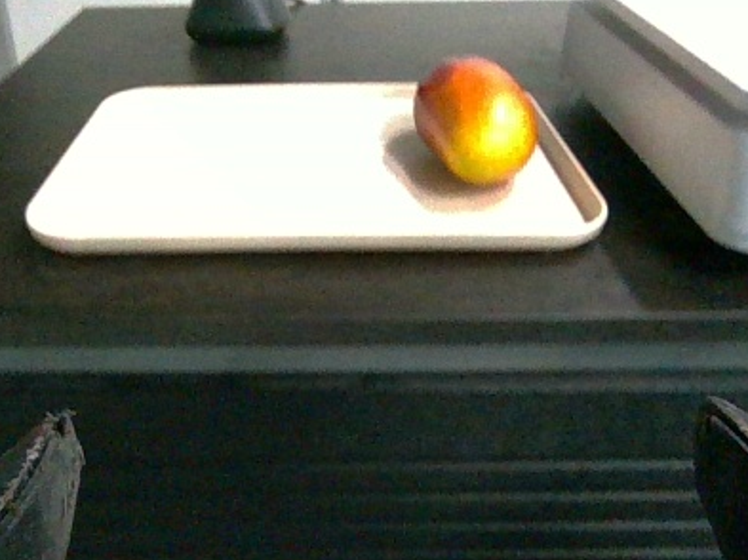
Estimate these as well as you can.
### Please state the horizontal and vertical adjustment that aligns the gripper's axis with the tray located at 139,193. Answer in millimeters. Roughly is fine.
109 mm left, then 130 mm down

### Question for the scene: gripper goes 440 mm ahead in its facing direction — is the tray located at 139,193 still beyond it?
No

